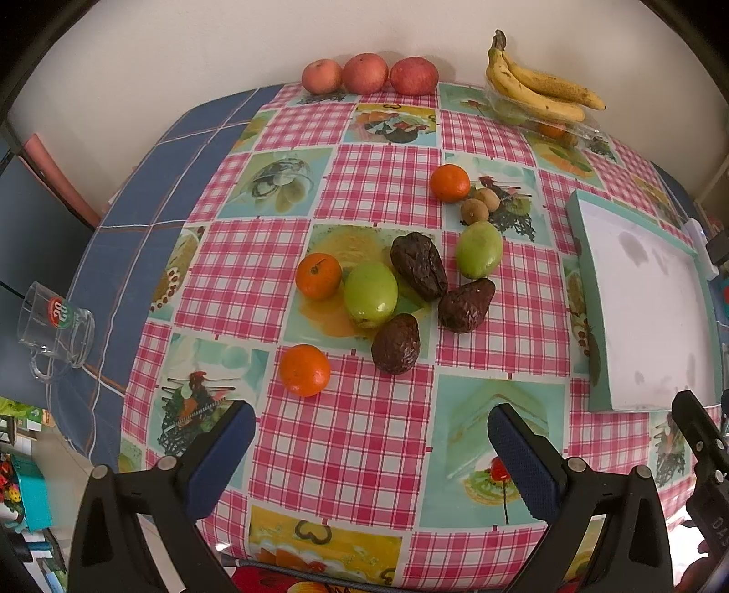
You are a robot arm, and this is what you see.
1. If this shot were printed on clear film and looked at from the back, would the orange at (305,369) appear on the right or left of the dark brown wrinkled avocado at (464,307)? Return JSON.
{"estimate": "right"}
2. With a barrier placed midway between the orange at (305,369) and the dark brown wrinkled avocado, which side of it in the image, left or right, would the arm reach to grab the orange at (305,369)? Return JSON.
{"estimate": "left"}
